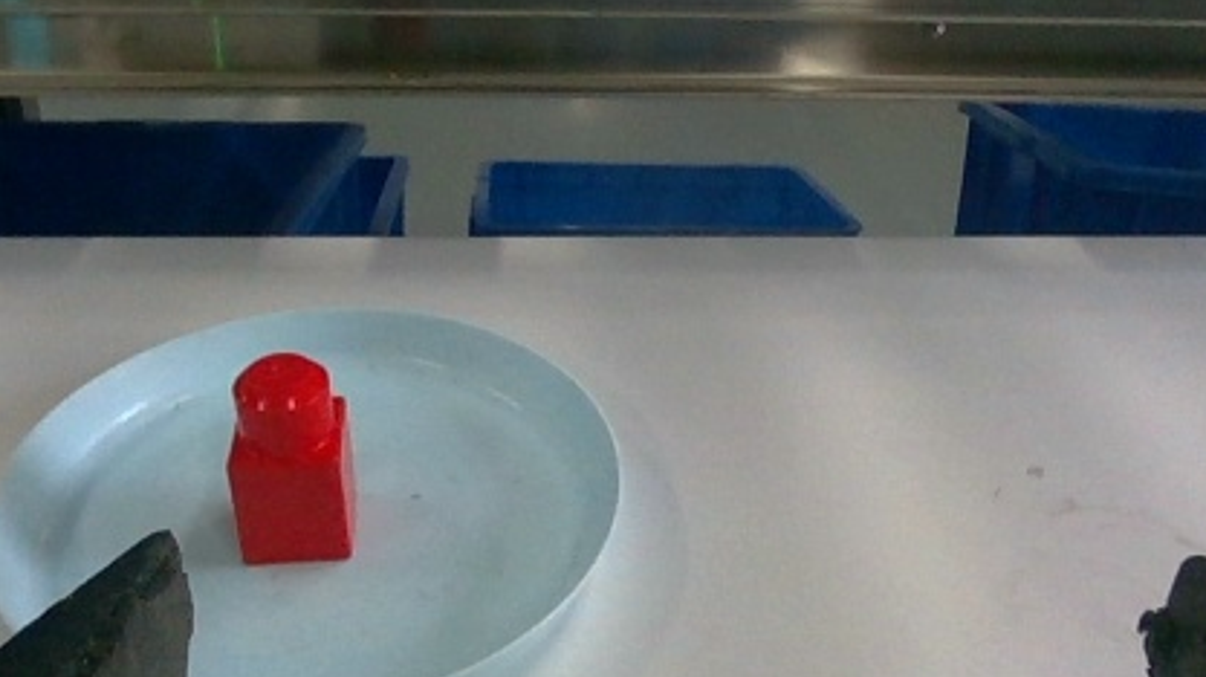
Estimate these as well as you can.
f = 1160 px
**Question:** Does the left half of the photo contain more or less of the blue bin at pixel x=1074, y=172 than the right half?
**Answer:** Less.

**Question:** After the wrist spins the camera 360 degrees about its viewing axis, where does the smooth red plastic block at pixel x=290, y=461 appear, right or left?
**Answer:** Left.

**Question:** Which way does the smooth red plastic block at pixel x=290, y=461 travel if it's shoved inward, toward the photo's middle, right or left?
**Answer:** Right.

